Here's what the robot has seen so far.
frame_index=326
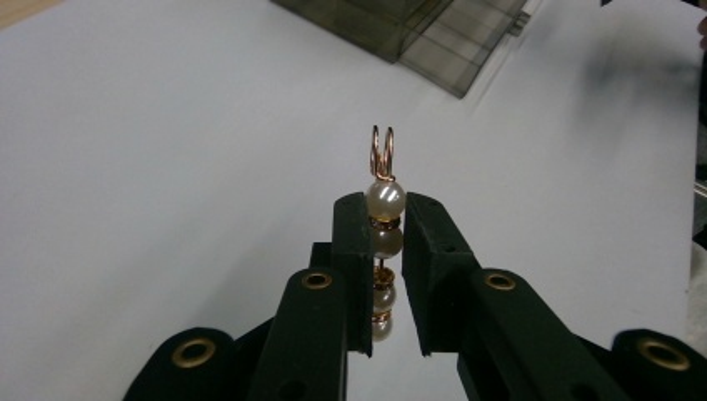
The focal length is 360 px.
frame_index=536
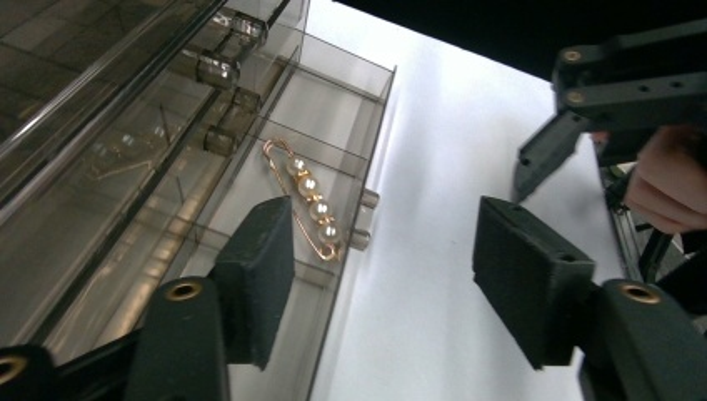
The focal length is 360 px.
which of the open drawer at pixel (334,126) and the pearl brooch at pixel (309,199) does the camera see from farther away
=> open drawer
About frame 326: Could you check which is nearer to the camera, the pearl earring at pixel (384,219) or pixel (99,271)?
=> pearl earring at pixel (384,219)
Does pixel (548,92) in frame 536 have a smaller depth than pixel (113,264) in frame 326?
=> no
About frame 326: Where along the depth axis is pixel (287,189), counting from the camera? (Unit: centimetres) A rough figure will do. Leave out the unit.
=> 23
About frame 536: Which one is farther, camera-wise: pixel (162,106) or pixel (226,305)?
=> pixel (162,106)
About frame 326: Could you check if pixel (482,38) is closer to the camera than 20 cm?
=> no
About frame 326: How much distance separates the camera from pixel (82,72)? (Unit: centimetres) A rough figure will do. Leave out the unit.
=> 26
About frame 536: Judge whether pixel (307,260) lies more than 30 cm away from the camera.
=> no
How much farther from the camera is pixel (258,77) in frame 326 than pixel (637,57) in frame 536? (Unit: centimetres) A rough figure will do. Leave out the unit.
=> 14
